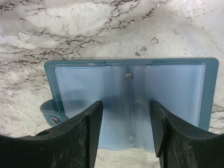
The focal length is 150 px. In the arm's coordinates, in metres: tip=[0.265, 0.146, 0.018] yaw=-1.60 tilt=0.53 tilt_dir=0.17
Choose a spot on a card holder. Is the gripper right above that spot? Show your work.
Card holder: at (129, 89)
Where the gripper would land: (127, 101)
Error right in the picture ≈ 0.003 m
Error up in the picture ≈ 0.013 m
Picture right, in the arm's axes = (cos(yaw), sin(yaw)) = (cos(-1.60), sin(-1.60)) = (-0.029, -1.000)
Picture up, in the arm's axes = (-sin(yaw), cos(yaw)) = (1.000, -0.029)
Move = error right × picture right + error up × picture up = 0.003 × (-0.029, -1.000) + 0.013 × (1.000, -0.029) = (0.013, -0.003) m
Target = tip + move = (0.265, 0.146) + (0.013, -0.003) = (0.278, 0.143) m
Length of the move = √(0.013² + (-0.003)²) = 0.013 m
Lined up (within 0.02 m)? 0.013 < 0.02, so yes
